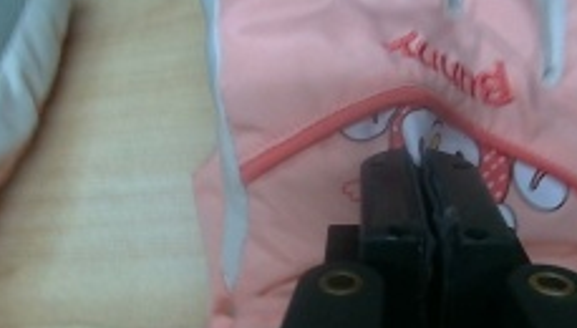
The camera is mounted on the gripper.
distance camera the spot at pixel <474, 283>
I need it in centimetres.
7 cm
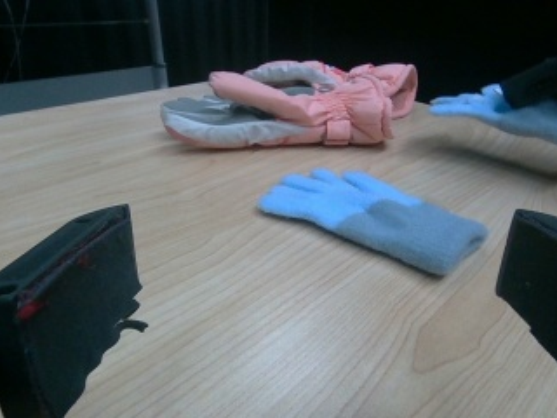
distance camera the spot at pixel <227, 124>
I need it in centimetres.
32 cm
